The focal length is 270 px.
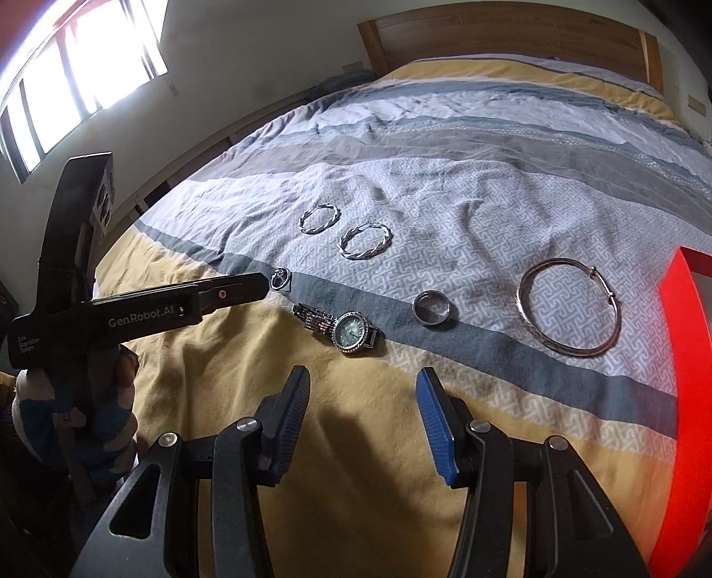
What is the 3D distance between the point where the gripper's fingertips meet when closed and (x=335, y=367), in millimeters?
19

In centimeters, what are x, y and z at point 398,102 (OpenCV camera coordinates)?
(9.6, -53.2, 58.5)

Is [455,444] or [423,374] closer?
[455,444]

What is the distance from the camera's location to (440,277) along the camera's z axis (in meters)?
0.159

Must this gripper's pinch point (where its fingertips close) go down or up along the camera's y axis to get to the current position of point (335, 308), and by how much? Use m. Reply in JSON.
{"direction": "up", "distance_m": 0.033}

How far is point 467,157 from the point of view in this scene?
247 mm

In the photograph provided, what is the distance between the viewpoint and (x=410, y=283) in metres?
0.162

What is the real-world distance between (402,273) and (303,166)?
0.306 m

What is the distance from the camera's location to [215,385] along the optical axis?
15.1 cm

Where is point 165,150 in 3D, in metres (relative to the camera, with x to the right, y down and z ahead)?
(-0.998, -0.772, 0.964)

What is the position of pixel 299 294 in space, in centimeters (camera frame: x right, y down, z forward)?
(-4.3, -0.6, 18.6)

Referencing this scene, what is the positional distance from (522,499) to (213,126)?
1.735 m

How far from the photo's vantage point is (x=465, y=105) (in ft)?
1.517

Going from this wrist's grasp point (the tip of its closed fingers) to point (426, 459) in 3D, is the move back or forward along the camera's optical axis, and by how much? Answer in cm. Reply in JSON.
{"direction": "back", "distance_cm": 3.3}

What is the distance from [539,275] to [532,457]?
11.7 cm

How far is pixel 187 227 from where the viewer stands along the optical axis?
371 millimetres

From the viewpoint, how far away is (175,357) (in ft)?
0.587

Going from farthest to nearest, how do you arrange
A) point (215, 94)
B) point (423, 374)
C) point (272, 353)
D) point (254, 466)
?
point (215, 94), point (272, 353), point (423, 374), point (254, 466)

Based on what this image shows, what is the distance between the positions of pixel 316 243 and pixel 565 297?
0.609ft

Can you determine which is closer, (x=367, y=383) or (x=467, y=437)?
(x=467, y=437)

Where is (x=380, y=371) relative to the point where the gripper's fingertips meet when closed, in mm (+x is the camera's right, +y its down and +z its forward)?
(8, -3, 2)

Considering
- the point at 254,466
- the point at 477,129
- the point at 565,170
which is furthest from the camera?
the point at 477,129

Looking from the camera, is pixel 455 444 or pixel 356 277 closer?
pixel 455 444

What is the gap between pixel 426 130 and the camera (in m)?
0.357

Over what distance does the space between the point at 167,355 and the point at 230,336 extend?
70 mm

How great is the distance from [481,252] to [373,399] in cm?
11.4

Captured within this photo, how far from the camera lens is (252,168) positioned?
489 millimetres
